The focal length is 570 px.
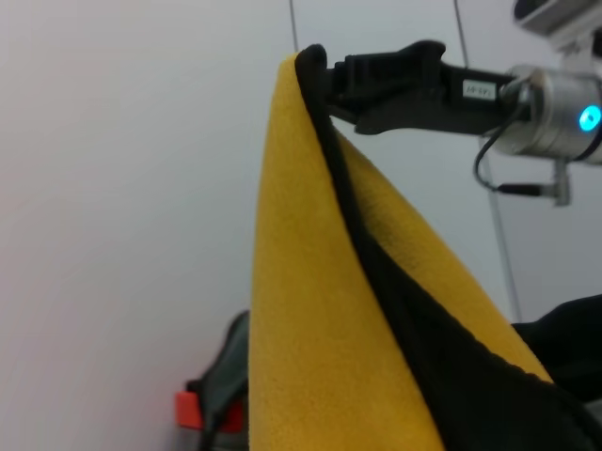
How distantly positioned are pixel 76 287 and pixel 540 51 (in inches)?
30.69

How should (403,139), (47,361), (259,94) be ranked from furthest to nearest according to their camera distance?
(403,139)
(259,94)
(47,361)

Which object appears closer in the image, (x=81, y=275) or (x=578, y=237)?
(x=81, y=275)

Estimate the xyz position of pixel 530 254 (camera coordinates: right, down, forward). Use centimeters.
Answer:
(35.3, 3.9, 86.4)

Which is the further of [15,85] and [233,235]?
[233,235]

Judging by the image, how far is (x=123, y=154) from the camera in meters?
0.48

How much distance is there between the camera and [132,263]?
46.1 centimetres

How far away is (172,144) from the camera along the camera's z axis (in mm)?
513

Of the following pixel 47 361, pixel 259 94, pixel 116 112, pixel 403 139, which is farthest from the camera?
pixel 403 139

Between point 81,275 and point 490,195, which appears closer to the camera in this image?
point 81,275

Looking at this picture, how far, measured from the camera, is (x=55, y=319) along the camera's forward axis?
414 mm

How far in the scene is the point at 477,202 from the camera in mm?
834

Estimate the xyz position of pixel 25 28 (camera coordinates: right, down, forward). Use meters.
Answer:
(-0.210, -0.156, 0.452)

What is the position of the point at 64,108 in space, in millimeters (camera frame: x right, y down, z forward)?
(-182, -95, 456)

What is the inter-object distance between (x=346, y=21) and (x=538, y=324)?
1.469ft

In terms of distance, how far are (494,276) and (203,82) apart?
0.50 meters

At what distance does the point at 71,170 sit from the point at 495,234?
61.9 centimetres

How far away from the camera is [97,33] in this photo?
49.5 cm

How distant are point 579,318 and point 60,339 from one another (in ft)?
1.29

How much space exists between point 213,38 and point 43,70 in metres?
0.18

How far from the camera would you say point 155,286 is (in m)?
0.47

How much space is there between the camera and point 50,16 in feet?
1.54

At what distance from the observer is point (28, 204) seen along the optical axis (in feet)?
1.38
